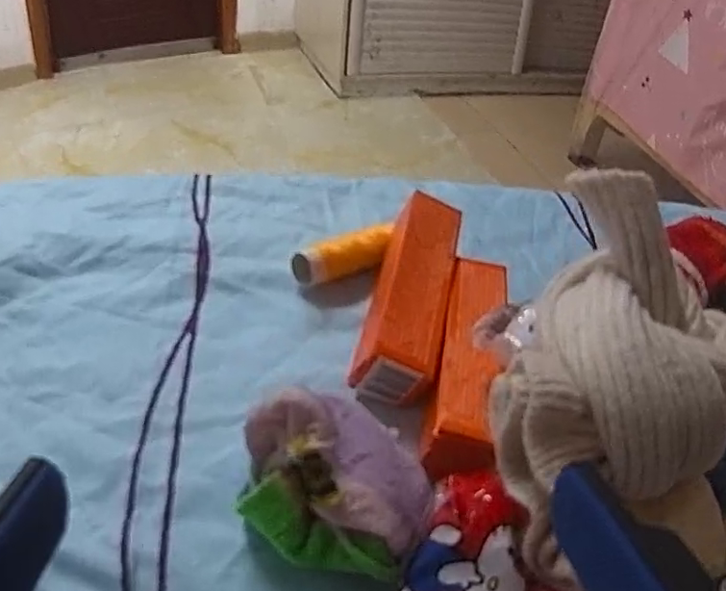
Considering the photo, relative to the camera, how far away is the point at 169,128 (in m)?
1.910

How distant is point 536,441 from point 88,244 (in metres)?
0.217

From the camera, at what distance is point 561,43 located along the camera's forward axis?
2.351 metres

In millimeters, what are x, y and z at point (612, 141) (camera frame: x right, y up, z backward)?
(937, 574, -2030)

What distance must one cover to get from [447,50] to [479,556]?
2306mm

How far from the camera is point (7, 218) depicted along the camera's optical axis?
0.878 ft

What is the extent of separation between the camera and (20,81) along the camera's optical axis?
2.172m

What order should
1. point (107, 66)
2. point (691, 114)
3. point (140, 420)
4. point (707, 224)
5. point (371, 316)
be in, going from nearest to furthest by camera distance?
1. point (140, 420)
2. point (371, 316)
3. point (707, 224)
4. point (691, 114)
5. point (107, 66)

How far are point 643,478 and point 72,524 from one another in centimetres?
16.6

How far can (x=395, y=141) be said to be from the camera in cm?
195.2

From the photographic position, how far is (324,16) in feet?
7.003

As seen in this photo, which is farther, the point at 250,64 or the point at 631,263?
the point at 250,64

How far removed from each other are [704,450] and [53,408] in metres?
0.211

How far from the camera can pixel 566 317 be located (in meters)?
0.150

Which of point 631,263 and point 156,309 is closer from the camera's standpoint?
point 631,263

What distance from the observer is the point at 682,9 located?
140.2 centimetres

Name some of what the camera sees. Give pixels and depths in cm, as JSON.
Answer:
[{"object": "blue sheet", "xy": [69, 318], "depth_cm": 22.7}]

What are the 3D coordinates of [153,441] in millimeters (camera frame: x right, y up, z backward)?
(-72, -50, -191)
